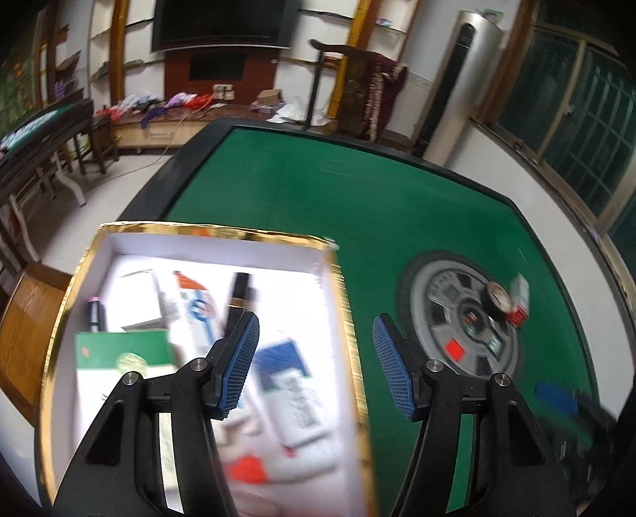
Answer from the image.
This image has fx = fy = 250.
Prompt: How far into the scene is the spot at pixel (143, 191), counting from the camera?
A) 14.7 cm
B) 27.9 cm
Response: B

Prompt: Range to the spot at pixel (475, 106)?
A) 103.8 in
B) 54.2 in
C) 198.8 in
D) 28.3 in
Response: B

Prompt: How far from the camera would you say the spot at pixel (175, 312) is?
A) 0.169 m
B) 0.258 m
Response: A

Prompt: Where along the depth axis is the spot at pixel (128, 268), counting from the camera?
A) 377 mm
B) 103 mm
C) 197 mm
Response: C

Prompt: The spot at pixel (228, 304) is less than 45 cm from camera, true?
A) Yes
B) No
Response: A

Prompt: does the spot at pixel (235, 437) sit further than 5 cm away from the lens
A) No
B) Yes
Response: B

